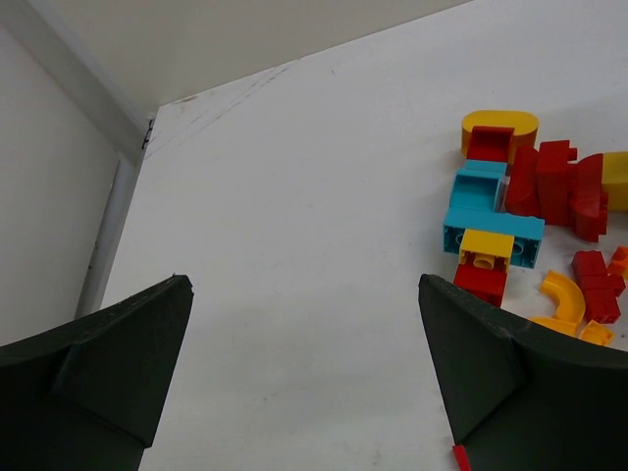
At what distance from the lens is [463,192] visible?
0.933ft

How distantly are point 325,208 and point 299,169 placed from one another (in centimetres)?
7.2

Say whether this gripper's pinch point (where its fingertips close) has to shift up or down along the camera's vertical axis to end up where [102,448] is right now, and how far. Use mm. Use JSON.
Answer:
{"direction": "down", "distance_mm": 34}

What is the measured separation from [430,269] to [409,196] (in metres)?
0.083

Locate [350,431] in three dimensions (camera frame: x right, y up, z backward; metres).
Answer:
(0.024, -0.136, -0.274)

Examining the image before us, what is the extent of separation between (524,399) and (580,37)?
1.634 feet

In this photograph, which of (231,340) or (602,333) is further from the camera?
(231,340)

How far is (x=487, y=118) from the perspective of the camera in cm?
34.3

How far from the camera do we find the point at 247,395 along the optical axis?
0.311 m

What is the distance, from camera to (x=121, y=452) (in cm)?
9.9

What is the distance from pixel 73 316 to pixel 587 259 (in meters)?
0.570

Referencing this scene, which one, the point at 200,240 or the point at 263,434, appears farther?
the point at 200,240

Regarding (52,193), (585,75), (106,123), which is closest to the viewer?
(585,75)

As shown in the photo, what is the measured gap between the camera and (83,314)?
1.677ft

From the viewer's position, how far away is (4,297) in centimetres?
41.7

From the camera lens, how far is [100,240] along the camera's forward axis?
0.589 meters

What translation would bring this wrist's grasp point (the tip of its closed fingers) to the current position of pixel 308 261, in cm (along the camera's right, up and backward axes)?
(-0.2, -0.3, -21.8)

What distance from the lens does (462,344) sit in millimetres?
106

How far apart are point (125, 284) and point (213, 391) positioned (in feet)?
0.595

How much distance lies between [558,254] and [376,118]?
0.248 metres

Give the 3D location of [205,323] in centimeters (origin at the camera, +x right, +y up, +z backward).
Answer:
(-10.6, -7.8, -36.4)

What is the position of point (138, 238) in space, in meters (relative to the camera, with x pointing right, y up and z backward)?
(-0.215, 0.003, -0.462)

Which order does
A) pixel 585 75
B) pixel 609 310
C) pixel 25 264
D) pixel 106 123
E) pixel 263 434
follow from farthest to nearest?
pixel 106 123 → pixel 25 264 → pixel 585 75 → pixel 263 434 → pixel 609 310

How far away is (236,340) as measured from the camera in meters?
0.344

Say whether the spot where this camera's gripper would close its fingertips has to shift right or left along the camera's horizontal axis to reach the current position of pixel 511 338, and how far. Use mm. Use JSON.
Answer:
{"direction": "right", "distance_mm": 48}

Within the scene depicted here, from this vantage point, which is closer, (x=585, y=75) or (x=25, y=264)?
(x=585, y=75)

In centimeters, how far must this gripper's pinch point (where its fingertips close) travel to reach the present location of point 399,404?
17.3
